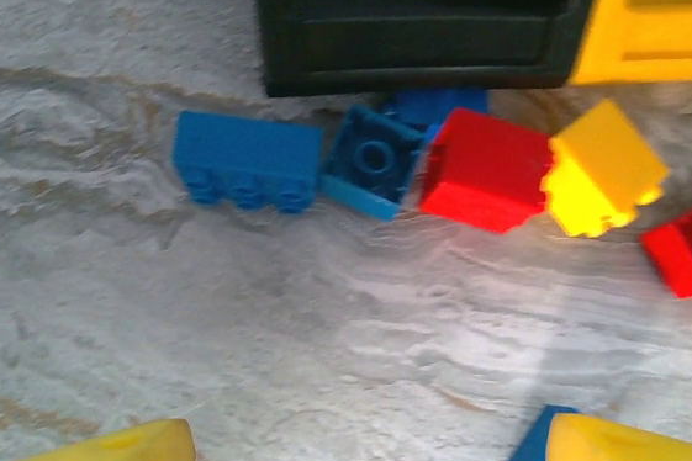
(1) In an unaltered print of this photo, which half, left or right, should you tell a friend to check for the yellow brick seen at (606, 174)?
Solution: right
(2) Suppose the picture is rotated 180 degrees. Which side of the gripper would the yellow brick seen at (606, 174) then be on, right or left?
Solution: left
